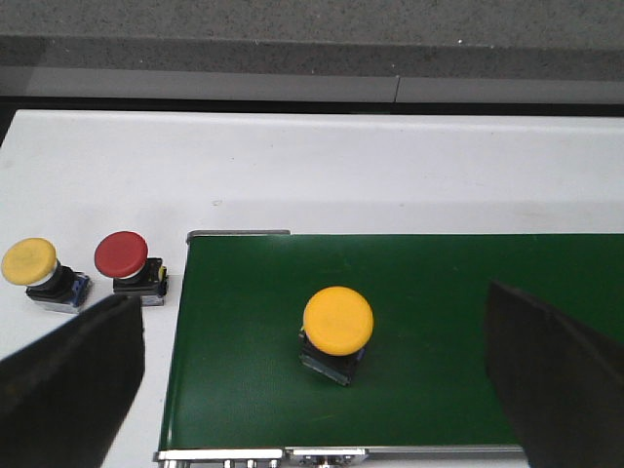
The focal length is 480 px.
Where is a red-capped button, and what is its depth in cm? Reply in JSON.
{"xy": [122, 251], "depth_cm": 35.4}
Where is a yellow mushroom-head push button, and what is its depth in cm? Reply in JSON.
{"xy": [59, 288], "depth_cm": 37.7}
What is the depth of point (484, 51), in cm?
44.6
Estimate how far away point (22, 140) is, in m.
0.503
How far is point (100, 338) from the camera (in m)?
0.081
